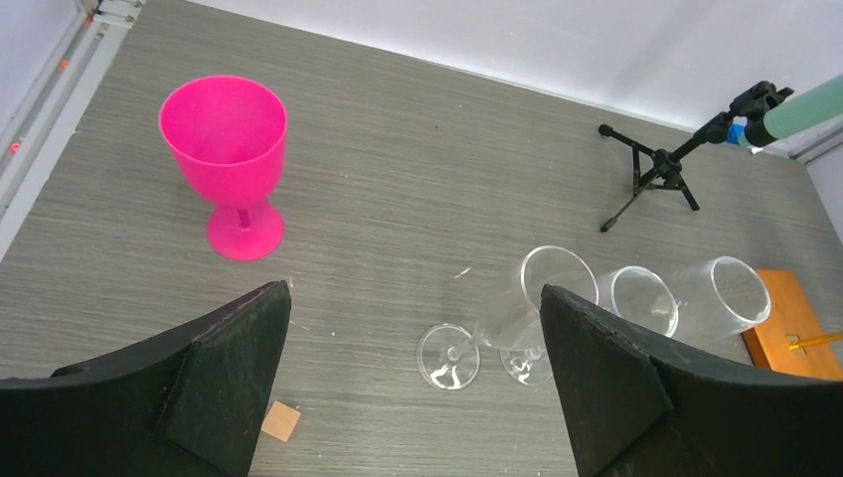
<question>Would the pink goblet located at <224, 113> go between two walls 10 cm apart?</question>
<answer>Yes</answer>
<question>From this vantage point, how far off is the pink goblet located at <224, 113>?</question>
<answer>33.8 cm</answer>
